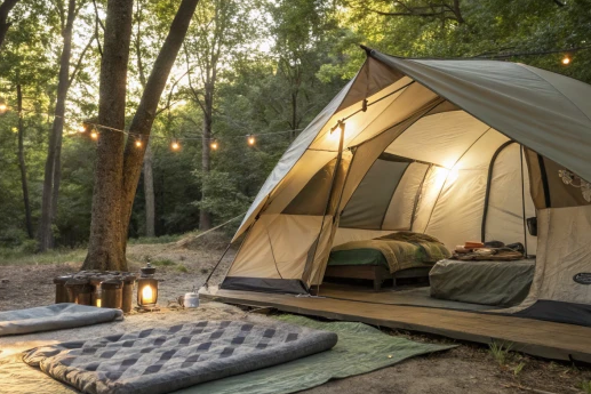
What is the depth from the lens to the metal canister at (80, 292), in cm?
466.0
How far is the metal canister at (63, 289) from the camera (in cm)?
471.9
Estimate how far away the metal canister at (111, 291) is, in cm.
466.4
